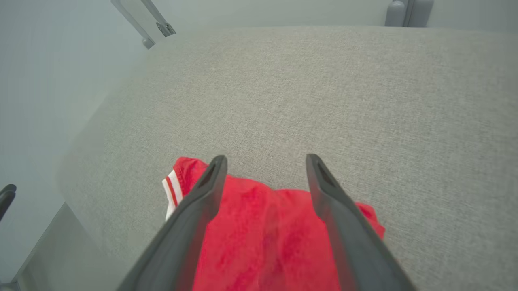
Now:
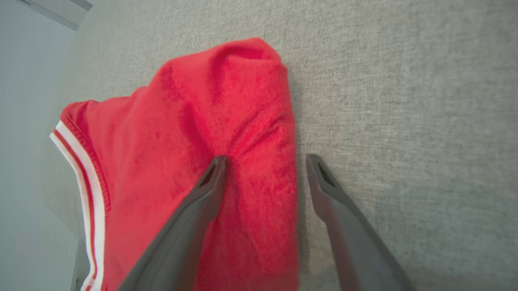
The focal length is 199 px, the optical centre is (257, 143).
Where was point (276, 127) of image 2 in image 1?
hidden
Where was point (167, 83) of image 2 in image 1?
[294, 202]
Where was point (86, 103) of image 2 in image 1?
[196, 161]
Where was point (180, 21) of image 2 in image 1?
[284, 126]
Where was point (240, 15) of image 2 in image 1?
[339, 155]
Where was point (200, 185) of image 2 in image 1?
on the gripper
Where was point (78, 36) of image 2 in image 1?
[158, 60]
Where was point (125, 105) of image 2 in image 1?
[242, 190]
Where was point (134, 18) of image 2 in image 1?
[235, 92]
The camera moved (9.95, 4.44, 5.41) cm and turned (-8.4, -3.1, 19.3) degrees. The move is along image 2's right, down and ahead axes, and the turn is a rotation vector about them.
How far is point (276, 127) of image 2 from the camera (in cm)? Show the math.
In image 1: hidden, so can't triangulate
Depth by eye ≈ 9.5 cm
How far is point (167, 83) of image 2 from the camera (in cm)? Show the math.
In image 1: (294, 202)
Lens distortion: small
With the camera's turn undone = (294, 202) rotated by (8.4, 3.1, -19.3) degrees = (316, 156)
Parallax in x = 316 - 167 = 149 px
Pixels from centre = 316 - 257 = 59 px
Depth = (focal length * move right - pixels from centre * move ahead) / parallax = (199 * 9.95 - 59 * 5.41) / 149 = (1980.05 - 319.19) / 149 = 1660.86 / 149 = 11.1 cm
